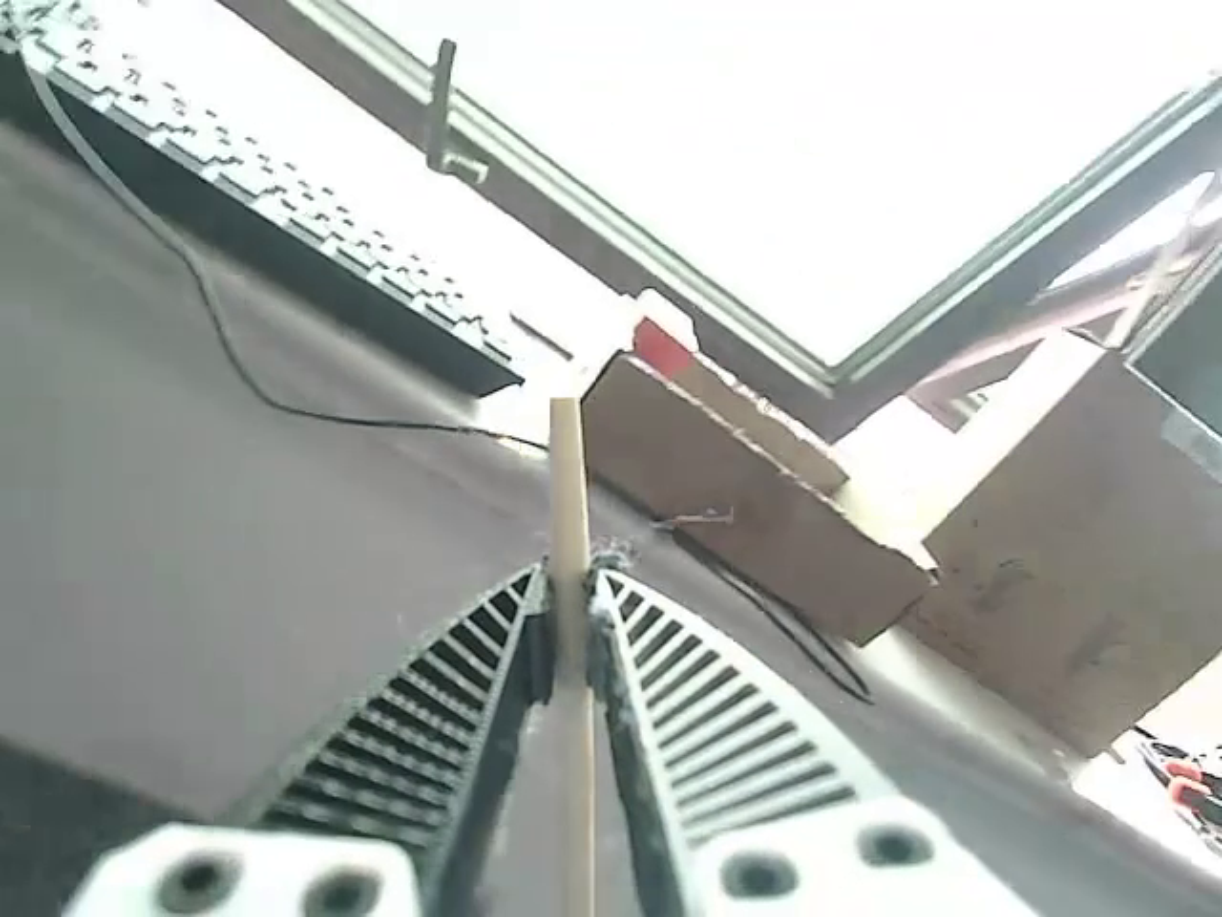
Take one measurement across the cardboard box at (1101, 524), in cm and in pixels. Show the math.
Real size ~ 18.7 cm
Edges: (987, 686), (1182, 411)
Size in pixels = sqrt((1182 - 987)**2 + (686 - 411)**2) = 337 px
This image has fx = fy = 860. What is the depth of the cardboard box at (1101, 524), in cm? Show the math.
Distance from the camera = focal length * real size / size in pixels = 860 * 18.7 / 337 = 47.7 cm
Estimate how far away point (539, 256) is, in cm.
72.1
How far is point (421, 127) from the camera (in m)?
0.67
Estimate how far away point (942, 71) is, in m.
0.63
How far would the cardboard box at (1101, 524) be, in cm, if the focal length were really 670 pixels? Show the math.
Distance from the camera = focal length * real size / size in pixels = 670 * 18.7 / 337 = 37.2 cm
